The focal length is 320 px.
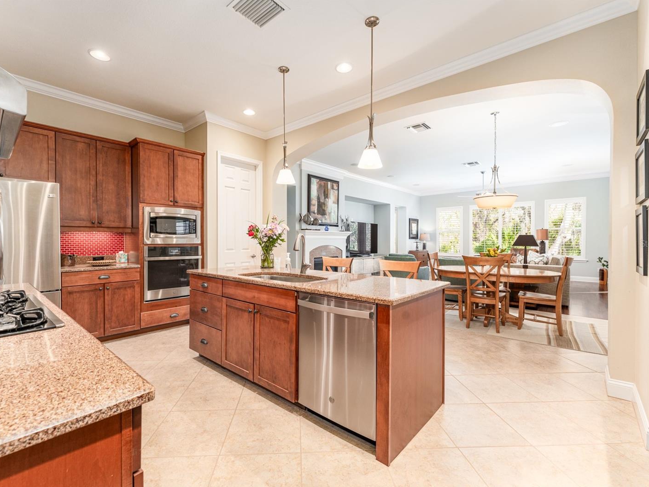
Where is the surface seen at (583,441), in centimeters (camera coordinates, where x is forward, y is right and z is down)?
(192, 149, 114)

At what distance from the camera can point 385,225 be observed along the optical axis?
986 centimetres

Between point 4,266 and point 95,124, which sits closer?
point 4,266

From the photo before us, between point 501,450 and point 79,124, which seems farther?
point 79,124

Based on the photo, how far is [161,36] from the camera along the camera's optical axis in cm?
266

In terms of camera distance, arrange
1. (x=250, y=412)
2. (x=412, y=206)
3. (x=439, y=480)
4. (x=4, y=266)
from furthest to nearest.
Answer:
(x=412, y=206), (x=4, y=266), (x=250, y=412), (x=439, y=480)

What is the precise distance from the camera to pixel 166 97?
379 centimetres

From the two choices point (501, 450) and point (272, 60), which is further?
point (272, 60)

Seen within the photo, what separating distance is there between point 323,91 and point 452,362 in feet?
10.3

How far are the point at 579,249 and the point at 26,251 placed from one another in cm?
1111

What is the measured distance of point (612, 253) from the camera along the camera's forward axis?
2.43 meters

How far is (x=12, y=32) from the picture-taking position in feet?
8.30

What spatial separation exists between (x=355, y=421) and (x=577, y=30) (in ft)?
10.6

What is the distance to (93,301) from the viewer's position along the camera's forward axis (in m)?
3.44

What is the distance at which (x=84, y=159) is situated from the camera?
3598mm

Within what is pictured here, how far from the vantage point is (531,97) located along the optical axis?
4.00 metres

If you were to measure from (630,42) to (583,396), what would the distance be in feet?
8.40

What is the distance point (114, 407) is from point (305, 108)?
4.03 metres

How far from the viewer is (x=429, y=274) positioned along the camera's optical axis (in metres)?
6.80

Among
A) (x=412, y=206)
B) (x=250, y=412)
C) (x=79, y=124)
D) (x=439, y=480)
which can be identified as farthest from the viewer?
(x=412, y=206)

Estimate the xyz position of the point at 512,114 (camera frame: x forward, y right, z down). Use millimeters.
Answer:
(4490, 2545, -1746)

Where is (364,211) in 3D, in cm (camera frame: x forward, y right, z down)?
(979, 118, -96)

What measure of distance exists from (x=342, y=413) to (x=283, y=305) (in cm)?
75
